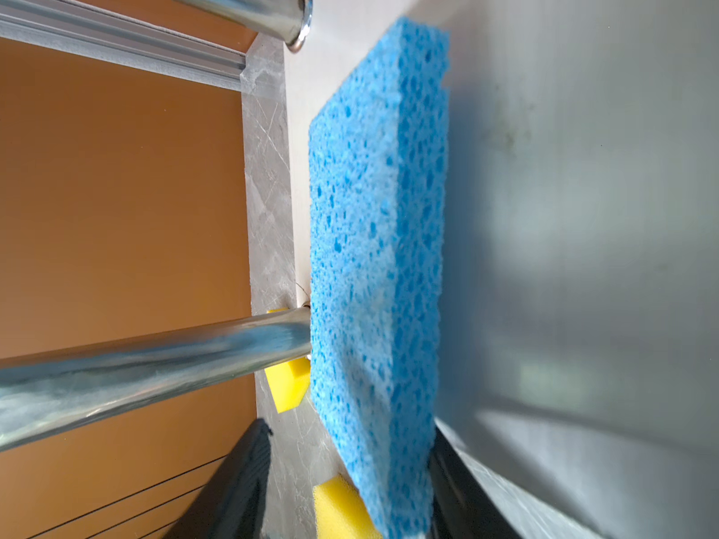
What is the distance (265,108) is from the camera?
0.367 meters

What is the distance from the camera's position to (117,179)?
1.323ft

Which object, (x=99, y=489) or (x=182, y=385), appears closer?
(x=182, y=385)

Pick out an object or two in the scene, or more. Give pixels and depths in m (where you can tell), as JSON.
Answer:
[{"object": "blue sponge", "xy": [377, 257]}, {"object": "metal post", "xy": [107, 369], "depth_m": 0.109}]

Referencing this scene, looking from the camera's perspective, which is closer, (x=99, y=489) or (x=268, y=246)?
(x=268, y=246)

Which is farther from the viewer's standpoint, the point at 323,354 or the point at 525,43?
the point at 323,354

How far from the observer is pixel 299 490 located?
1.236 ft

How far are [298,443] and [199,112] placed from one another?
1.556 feet

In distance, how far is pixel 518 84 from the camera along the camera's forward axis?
76 millimetres

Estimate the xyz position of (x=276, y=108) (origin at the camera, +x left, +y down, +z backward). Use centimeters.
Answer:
(9.8, -17.6, -34.3)

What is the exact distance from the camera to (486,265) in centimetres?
8.7

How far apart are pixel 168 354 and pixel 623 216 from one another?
0.494ft

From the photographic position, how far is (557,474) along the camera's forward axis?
77 mm

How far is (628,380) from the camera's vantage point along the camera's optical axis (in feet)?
0.215

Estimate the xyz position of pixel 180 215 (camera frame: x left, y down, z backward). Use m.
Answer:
(0.281, -0.079, -0.455)

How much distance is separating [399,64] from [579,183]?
4.6 centimetres

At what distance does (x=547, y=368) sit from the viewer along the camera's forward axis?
7.7 cm

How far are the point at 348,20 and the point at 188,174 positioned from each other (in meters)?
0.425
